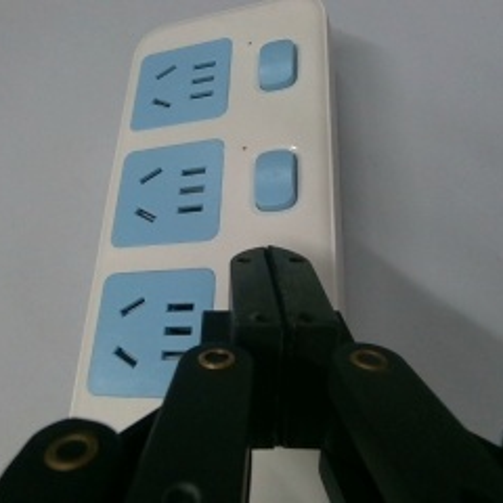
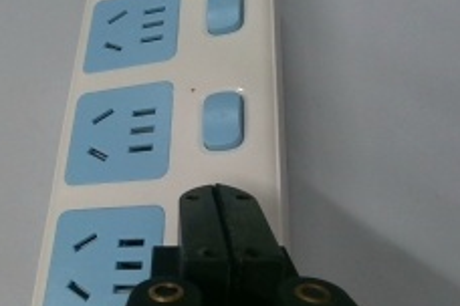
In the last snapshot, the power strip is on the left.
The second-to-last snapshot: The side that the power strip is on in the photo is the left.
